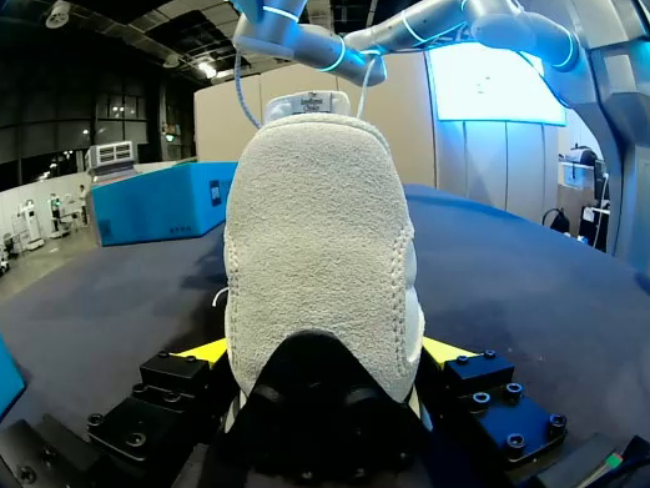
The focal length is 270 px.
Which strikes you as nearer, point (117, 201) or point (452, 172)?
point (117, 201)

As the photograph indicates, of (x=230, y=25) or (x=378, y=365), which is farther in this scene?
(x=230, y=25)

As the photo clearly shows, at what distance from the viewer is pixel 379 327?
2.95 inches

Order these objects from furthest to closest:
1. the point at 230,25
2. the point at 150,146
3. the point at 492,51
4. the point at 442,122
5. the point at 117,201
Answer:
the point at 150,146, the point at 230,25, the point at 442,122, the point at 492,51, the point at 117,201

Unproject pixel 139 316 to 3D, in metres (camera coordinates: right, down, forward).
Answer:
(-0.174, 0.068, 0.195)

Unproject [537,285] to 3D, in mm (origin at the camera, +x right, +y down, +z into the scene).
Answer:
(203, 41, 191)

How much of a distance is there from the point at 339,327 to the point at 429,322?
0.126m

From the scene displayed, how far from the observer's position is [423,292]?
0.214 meters

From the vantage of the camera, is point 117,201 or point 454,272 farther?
point 117,201

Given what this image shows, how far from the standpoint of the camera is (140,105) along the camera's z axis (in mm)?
4554

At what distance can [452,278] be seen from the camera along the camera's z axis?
9.10 inches

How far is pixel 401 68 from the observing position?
6.052 feet

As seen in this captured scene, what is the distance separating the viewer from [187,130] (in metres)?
5.809

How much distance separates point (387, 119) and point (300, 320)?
2.305m

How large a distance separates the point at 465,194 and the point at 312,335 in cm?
244.7

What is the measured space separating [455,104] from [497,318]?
82.04 inches

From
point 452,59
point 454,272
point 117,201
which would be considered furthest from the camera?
point 452,59

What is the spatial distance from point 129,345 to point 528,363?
0.913ft

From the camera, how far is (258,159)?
0.251ft

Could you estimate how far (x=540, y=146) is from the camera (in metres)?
1.543

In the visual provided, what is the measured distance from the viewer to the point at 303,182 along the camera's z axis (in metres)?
0.076

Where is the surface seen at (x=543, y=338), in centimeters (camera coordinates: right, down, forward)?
(14.8, 6.6, 12.5)

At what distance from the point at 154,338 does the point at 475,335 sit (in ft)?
0.775
